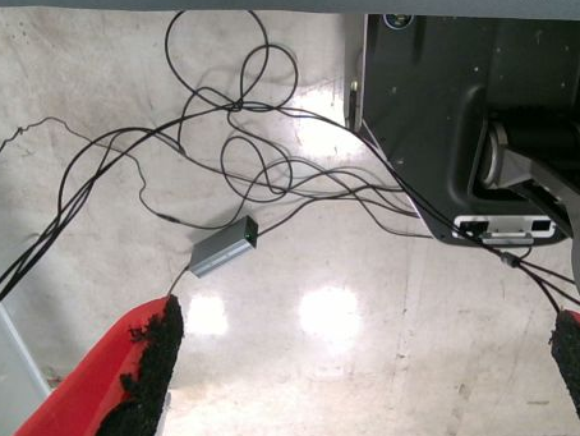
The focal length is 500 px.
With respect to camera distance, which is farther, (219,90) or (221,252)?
(221,252)

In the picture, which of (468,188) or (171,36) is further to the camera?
(171,36)

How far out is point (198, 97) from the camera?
118.8cm

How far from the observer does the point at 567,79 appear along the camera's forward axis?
849 mm

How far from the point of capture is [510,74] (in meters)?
0.848

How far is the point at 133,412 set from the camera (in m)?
0.076

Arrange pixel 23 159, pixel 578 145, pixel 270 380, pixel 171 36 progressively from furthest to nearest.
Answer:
pixel 270 380 → pixel 23 159 → pixel 171 36 → pixel 578 145

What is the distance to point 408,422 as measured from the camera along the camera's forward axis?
2135mm

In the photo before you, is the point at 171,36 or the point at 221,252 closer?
the point at 171,36

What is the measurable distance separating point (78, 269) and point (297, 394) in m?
0.971

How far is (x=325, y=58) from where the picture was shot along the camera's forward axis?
1115mm

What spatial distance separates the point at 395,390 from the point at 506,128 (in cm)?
141.7

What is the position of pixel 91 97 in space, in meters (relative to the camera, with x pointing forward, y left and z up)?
(1.197, 0.469, 0.286)

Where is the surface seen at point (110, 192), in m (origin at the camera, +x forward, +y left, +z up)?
(1.383, 0.486, 0.071)

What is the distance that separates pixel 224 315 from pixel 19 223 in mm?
676

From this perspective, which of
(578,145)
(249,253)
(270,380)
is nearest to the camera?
(578,145)

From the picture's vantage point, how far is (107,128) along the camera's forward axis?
1.248 metres

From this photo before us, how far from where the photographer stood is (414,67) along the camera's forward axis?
83.9cm

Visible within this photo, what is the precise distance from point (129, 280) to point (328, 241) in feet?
2.113

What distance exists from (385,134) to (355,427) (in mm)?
1653

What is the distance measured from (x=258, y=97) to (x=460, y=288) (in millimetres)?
909

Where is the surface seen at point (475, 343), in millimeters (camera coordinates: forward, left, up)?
(1776, -677, -455)

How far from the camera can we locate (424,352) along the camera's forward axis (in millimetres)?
1815
